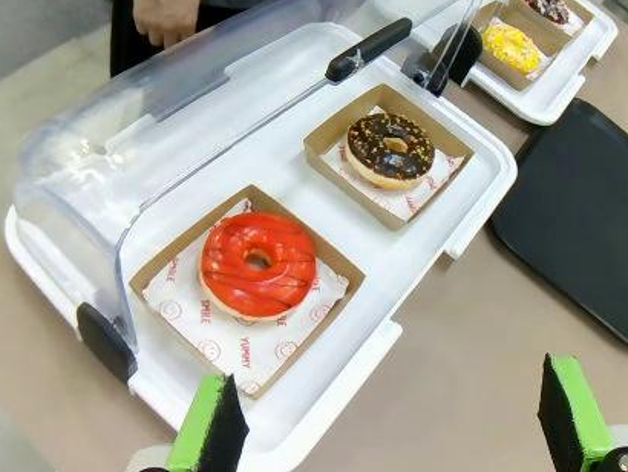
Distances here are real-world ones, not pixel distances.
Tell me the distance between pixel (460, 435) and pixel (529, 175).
About 337 millimeters.
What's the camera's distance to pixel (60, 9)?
About 1738 millimeters.
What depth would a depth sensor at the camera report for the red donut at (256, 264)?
About 449 millimeters.
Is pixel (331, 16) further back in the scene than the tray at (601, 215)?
No.
